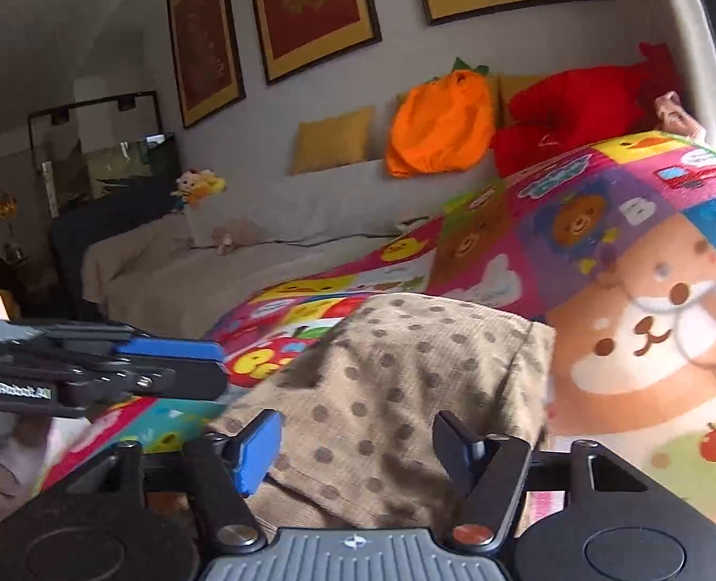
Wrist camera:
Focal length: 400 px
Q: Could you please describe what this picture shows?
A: A robot gripper with blue-padded fingers is in front of a beige cloth with dark polka dots, with a colourful cartoon mat, a covered sofa and framed pictures in the room behind.
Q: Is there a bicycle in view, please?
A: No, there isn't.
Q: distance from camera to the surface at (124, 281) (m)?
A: 1.69 m.
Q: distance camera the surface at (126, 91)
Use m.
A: 2.52 m.
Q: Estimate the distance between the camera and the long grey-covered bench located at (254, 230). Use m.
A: 1.71 m.
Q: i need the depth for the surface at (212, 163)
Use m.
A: 2.23 m.
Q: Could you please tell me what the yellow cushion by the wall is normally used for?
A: Resting or leaning on
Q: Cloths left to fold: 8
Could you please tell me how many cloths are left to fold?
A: 8 cloths
